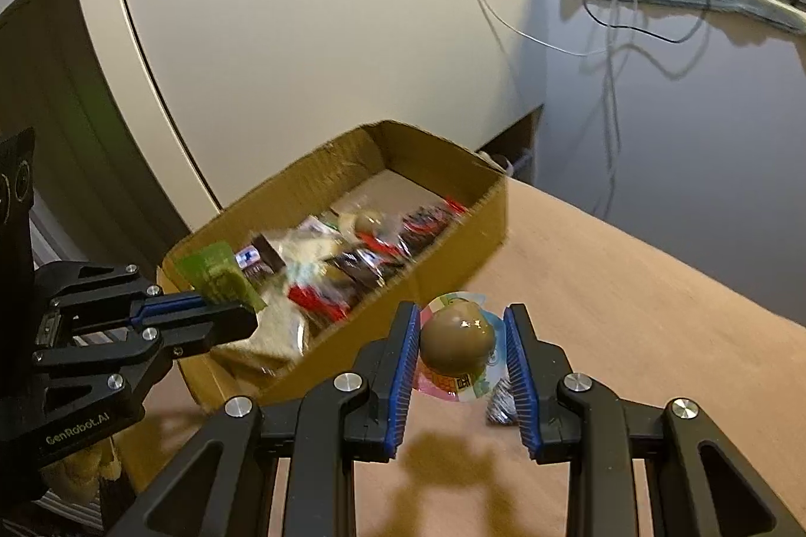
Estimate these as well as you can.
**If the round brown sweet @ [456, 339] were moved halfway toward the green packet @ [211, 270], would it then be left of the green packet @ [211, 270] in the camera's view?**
no

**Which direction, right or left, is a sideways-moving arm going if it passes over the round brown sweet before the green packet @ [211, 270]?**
left

